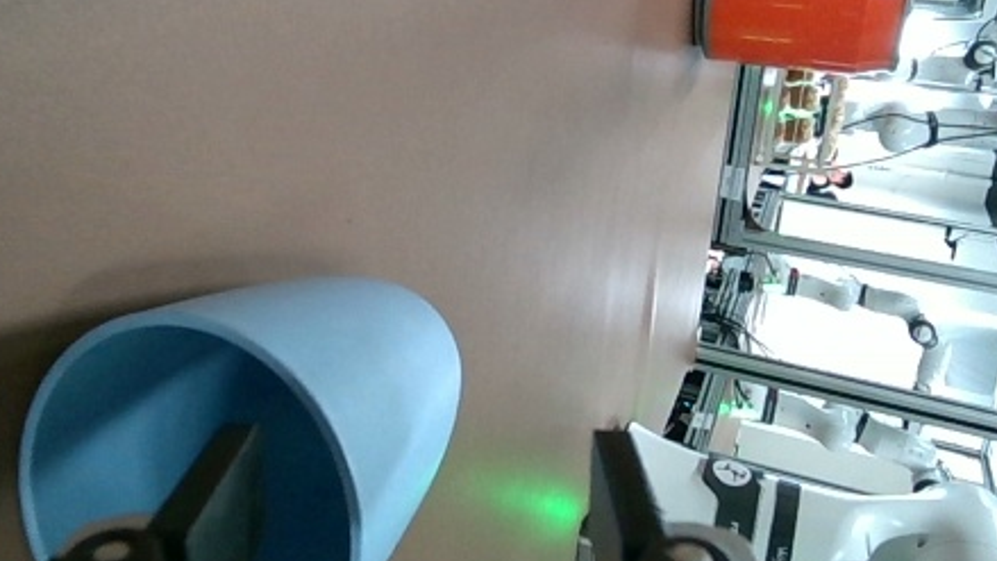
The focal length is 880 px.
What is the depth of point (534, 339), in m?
0.559
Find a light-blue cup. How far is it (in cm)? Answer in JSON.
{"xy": [341, 364], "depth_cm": 18.8}
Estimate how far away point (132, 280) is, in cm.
21.0
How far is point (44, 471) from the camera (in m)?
0.187
